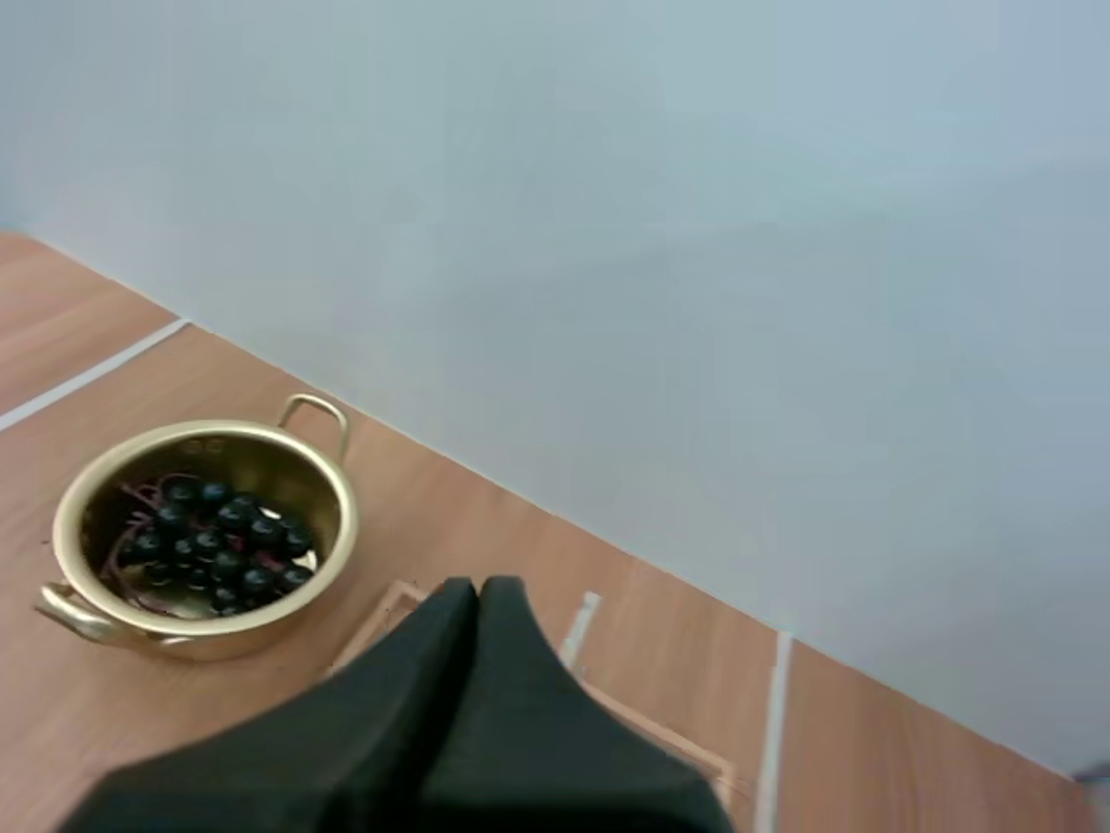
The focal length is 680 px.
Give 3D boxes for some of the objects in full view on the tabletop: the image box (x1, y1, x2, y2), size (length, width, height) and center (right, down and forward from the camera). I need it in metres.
1. brass pot: [35, 394, 357, 659], [0.162, 0.159, 0.092], [-0.213, 0.081, 0.423] m

